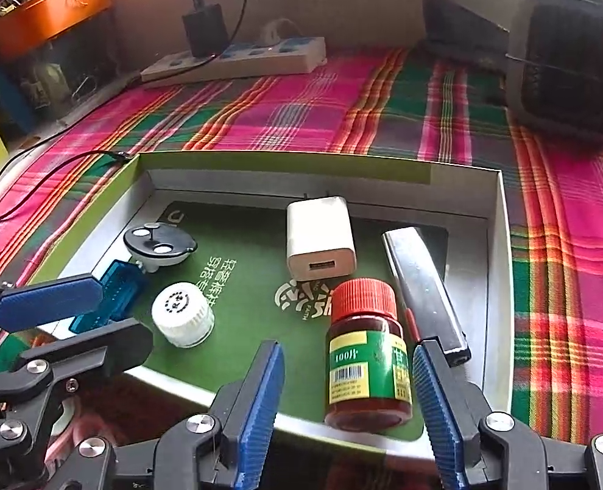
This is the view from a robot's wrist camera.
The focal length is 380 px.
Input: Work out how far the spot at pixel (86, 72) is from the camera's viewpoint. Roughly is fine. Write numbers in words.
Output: Five hundred twenty-seven millimetres.
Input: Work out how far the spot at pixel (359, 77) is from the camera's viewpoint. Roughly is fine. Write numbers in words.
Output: Three hundred seventy-seven millimetres.
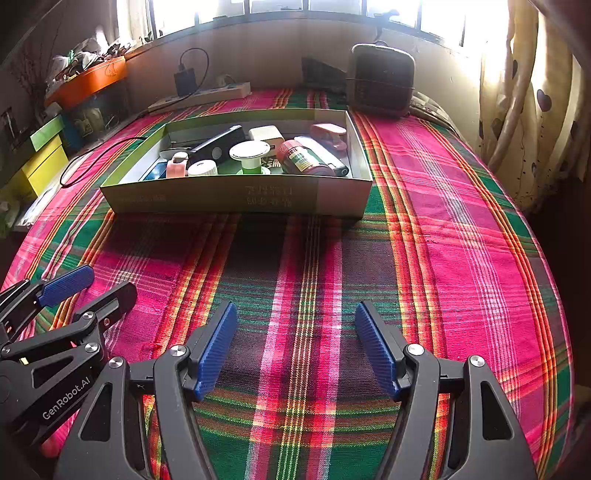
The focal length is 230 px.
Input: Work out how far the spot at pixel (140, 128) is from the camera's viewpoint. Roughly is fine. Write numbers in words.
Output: Three hundred fifty-seven millimetres.
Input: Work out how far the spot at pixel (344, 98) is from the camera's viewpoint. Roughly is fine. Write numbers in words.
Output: Three hundred ninety-seven millimetres.
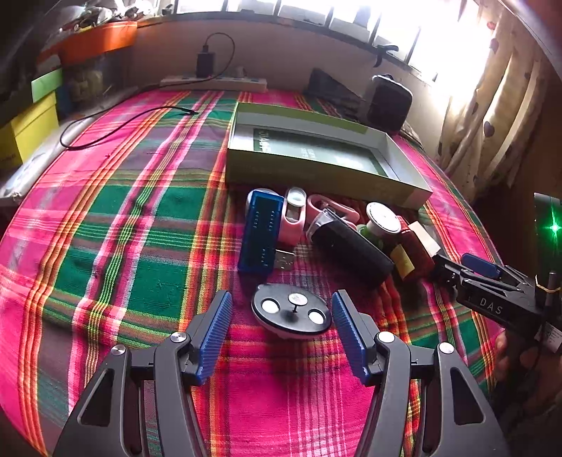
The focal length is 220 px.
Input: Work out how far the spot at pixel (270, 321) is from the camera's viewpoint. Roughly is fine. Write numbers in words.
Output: One hundred two millimetres.
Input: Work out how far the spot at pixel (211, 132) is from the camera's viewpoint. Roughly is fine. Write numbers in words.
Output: Two hundred forty-six millimetres.
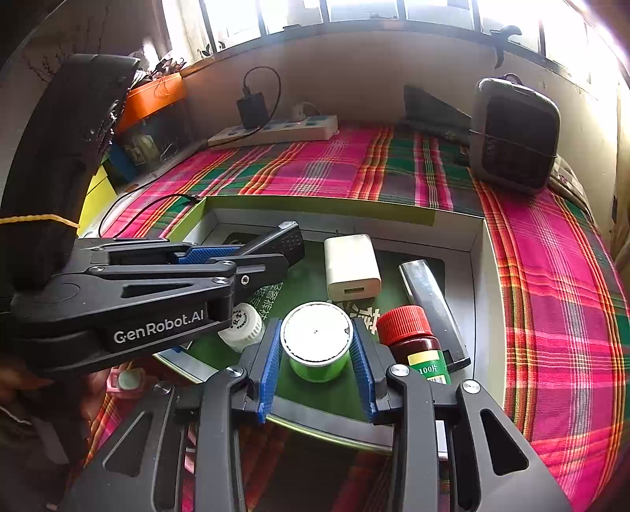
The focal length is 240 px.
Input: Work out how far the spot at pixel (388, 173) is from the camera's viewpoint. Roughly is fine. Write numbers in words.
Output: Two hundred fifty-nine millimetres.
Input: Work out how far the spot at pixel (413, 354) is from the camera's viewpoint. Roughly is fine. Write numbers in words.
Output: Ninety-six millimetres.
